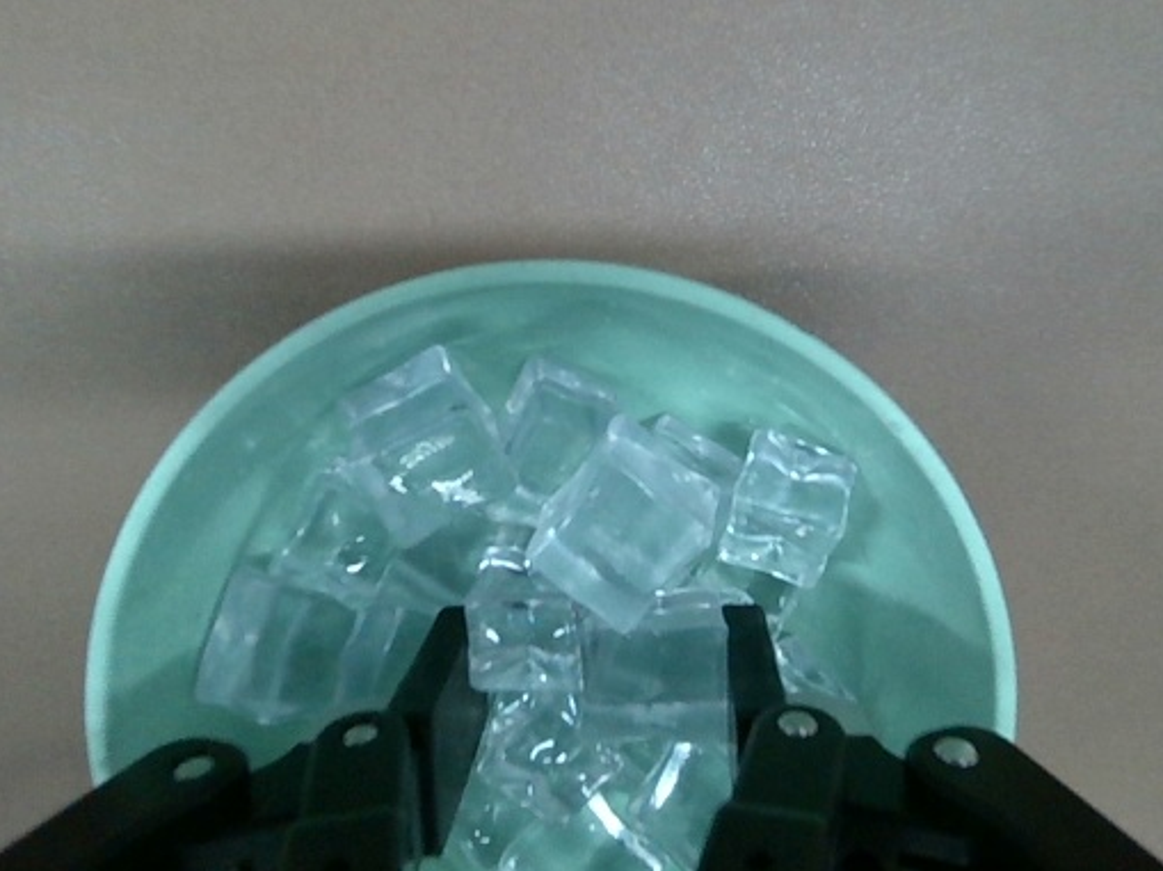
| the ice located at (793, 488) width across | 2.1 cm |
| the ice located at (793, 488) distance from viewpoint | 15.6 cm |
